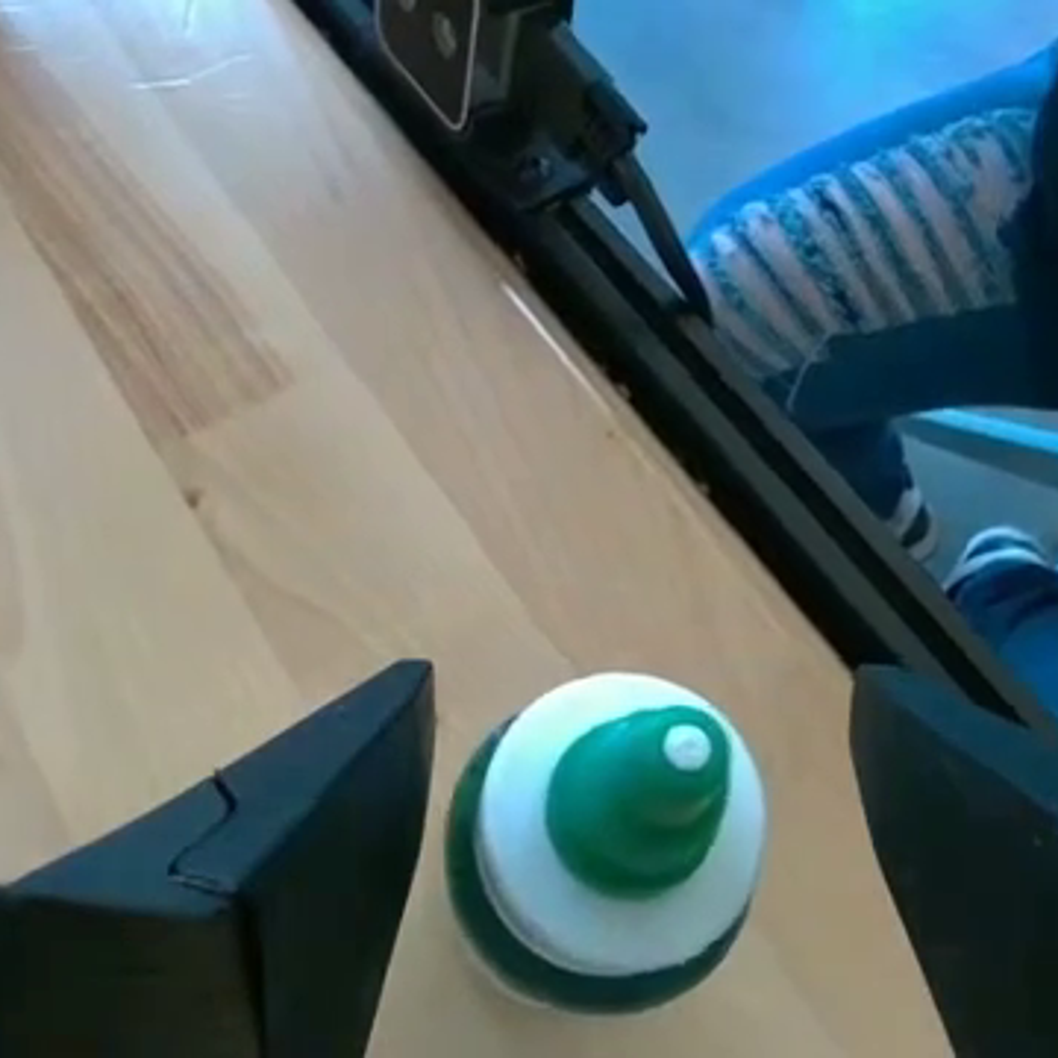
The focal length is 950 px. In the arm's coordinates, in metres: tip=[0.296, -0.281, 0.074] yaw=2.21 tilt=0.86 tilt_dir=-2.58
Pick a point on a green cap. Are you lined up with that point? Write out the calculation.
Green cap: at (615, 839)
Going straight down, the gripper lands at: (640, 704)
Error right in the image ≈ -0.006 m
Error up in the image ≈ -0.020 m
Image right, in the arm's axes = (cos(yaw), sin(yaw)) = (cos(2.21), sin(2.21)) = (-0.597, 0.803)
Image up, in the arm's axes = (-sin(yaw), cos(yaw)) = (-0.803, -0.597)
Move = error right × image right + error up × image up = -0.006 × (-0.597, 0.803) + (-0.020) × (-0.803, -0.597) = (0.020, 0.007) m
Goal = tip + move = (0.296, -0.281) + (0.020, 0.007) = (0.316, -0.274) m
Distance to move = √(0.020² + 0.007²) = 0.021 m
Lined up (within 0.02 m)? 0.021 ≥ 0.02, so no
